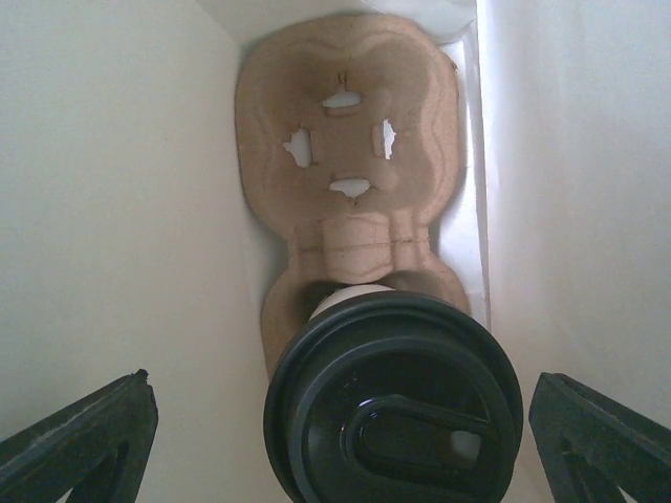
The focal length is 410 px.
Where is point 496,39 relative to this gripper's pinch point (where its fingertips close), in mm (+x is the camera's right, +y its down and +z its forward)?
(96, -161, 147)

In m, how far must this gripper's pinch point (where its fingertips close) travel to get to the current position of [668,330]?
0.287

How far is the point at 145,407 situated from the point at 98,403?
1.8cm

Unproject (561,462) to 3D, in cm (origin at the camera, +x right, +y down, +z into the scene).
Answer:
(4.7, 4.3, 8.2)

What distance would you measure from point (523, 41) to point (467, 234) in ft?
0.395

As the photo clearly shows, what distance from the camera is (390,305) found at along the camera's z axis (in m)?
0.138

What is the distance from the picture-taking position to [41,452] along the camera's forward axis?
0.061 m

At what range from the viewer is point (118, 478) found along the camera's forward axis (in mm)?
82

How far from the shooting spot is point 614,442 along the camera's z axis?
0.218 feet

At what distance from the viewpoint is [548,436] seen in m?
0.087

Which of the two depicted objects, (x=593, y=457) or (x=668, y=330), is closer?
(x=593, y=457)

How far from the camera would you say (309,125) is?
23.6cm

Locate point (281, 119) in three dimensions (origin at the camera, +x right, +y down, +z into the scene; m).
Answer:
(-0.028, -0.076, 0.234)

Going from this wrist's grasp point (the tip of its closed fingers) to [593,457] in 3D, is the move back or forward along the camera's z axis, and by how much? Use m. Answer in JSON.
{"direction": "back", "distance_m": 0.022}

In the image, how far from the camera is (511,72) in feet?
0.806

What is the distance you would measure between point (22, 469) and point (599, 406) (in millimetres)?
93

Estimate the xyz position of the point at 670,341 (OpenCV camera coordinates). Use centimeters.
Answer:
(22.9, 6.0, 27.4)

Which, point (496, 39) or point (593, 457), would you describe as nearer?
point (593, 457)

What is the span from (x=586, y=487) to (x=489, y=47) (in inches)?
9.44

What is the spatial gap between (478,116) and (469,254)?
0.084 m

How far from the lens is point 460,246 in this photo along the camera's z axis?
255 millimetres

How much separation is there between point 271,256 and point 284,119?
0.264 feet

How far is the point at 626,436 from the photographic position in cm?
6.4
